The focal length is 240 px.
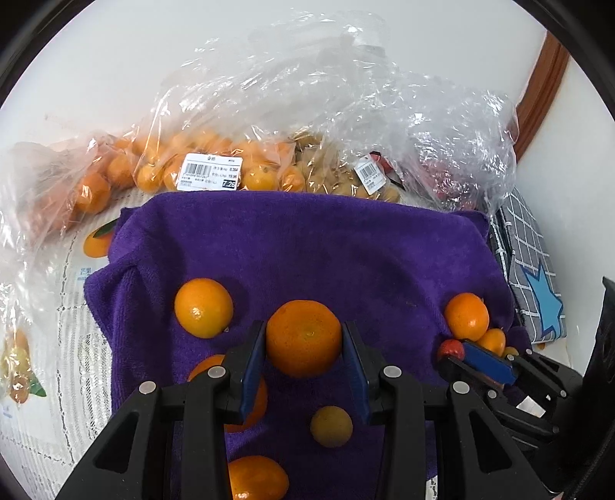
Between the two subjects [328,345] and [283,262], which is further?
[283,262]

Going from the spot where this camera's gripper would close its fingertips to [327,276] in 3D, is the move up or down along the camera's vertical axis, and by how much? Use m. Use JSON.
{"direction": "up", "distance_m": 0.027}

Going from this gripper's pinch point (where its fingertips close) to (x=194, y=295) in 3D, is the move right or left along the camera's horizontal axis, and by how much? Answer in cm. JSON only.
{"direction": "left", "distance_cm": 5.8}

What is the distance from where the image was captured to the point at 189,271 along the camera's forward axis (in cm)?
15.0

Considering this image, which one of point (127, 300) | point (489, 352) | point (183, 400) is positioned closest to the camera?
point (183, 400)

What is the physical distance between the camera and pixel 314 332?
0.345 ft

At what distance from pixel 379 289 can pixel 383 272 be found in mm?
17

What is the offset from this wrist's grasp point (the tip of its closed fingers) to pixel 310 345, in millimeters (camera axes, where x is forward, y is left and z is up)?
(-28, -4, -1)

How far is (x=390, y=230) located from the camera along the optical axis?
207 millimetres

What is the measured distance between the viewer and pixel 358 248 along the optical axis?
0.199 meters

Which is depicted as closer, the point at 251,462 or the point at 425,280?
the point at 251,462

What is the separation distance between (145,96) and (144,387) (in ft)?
0.858

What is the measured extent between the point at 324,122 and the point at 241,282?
0.190 metres

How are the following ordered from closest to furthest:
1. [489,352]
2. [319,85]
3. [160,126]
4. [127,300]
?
[127,300]
[489,352]
[160,126]
[319,85]

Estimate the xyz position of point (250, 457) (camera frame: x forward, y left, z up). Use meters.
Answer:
(0.087, 0.026, -0.094)

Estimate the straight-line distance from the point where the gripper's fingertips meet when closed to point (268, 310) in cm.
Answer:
3.2

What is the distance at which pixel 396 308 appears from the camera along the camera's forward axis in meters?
0.175

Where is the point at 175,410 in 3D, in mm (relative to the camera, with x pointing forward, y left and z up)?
(62, 44, -50)

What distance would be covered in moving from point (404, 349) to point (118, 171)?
303 mm

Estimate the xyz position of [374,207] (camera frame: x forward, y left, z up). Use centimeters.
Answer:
(19.2, -6.1, 5.1)

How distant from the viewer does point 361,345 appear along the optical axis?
0.095 metres

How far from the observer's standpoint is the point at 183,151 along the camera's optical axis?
180 millimetres

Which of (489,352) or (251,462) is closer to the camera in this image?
(251,462)

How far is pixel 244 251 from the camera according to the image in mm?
169

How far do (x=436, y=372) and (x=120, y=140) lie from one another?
37.4 centimetres

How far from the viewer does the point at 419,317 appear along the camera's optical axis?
0.573 feet

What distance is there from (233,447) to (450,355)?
0.498 feet
